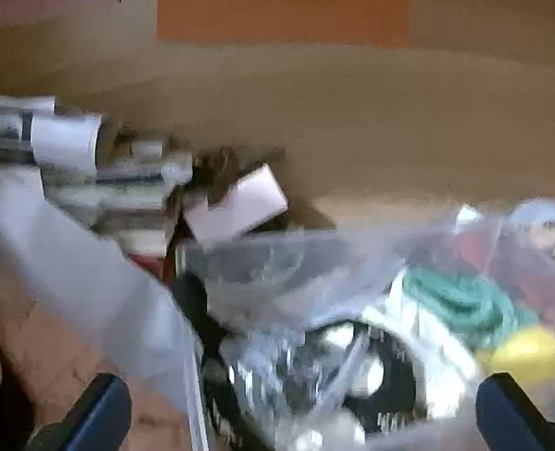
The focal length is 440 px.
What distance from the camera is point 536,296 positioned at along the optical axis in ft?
0.930

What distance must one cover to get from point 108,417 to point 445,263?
1.030 feet

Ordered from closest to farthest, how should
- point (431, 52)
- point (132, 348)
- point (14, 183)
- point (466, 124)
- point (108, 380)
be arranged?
point (108, 380)
point (14, 183)
point (132, 348)
point (431, 52)
point (466, 124)

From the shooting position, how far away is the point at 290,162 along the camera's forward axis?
0.389m

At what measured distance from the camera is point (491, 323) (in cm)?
24.8

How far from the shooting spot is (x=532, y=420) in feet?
0.248

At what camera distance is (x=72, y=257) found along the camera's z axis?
242 mm

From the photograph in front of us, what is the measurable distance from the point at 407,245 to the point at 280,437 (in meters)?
0.190

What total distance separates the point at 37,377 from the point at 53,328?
0.171 ft

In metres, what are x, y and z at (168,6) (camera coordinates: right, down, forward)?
(-0.089, -0.176, 0.310)

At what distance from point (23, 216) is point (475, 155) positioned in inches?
15.77

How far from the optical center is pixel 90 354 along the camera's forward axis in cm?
21.1

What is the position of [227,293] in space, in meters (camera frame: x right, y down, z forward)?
(-0.037, 0.049, 0.315)

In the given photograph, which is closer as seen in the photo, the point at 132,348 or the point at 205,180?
the point at 132,348

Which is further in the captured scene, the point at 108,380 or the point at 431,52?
the point at 431,52

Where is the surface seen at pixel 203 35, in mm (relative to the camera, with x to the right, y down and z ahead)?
(-61, -154, 326)

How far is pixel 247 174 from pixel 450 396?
0.207m

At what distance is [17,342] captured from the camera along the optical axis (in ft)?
0.723

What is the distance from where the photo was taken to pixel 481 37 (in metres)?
0.349

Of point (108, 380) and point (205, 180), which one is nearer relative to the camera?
point (108, 380)

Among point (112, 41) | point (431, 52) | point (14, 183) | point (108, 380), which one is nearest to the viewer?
point (108, 380)

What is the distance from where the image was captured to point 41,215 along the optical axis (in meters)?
0.231

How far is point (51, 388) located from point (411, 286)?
230mm
